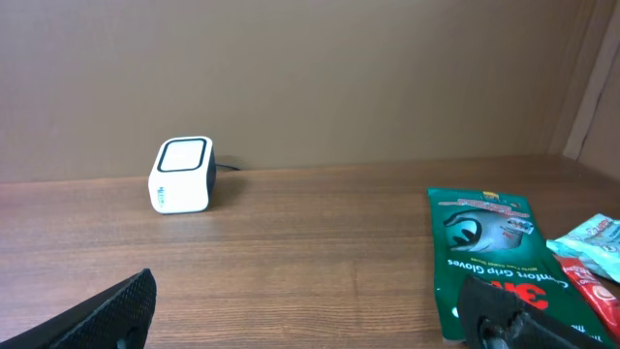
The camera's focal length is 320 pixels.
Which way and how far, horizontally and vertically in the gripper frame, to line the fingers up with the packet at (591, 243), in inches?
Aligning the claw with the packet at (591, 243) in the tool frame takes 12.3 inches right and 5.6 inches down.

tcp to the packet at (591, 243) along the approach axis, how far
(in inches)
The approach-axis offset between the TCP and the packet at (591, 243) is 8.3 inches.

